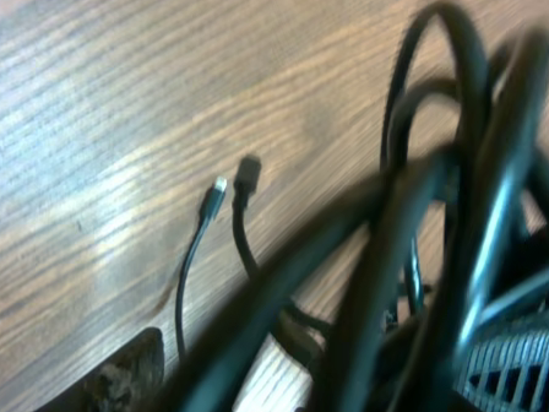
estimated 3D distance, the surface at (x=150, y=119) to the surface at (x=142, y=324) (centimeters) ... 14
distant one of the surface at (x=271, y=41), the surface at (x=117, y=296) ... surface at (x=271, y=41)
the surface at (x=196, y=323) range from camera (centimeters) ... 29
